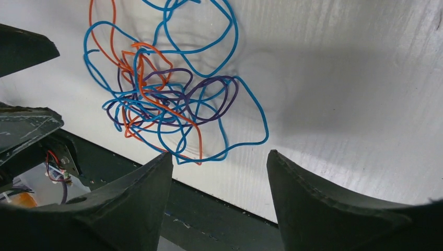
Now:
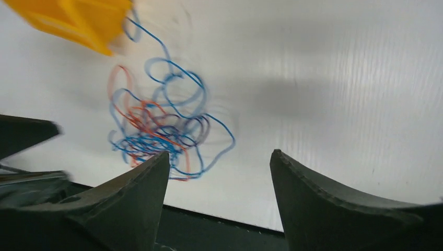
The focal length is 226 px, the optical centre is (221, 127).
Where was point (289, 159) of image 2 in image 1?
on the gripper
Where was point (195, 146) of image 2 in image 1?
[216, 119]
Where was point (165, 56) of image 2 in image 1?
out of view
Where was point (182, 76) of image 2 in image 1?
[200, 1]
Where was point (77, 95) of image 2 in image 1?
[55, 28]
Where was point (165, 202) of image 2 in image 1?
[176, 178]
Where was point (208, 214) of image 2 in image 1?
[230, 202]
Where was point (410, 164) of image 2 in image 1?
out of view
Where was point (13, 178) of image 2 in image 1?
moved
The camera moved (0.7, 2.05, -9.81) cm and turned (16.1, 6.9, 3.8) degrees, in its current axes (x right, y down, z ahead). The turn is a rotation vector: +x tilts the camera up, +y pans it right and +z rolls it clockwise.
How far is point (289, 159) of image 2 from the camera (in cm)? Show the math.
In image 1: it moves with the camera, so can't triangulate
Depth ≈ 12.3 cm
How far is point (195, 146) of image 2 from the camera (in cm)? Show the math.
In image 1: (216, 119)
Lens distortion: small
Corrected for the turn = (216, 119) rotated by (-16.1, -6.9, -3.8) degrees = (189, 185)
Parallax in y = 185 - 146 = 39 px
Pixels from centre = 185 - 127 = 58 px
Depth = (focal length · move down - pixels from centre · move ahead) / parallax = (226 · 2.05 - 58 · (-9.81)) / 39 = (463.3 - (-568.98)) / 39 = 1032.28 / 39 = 26.5 cm
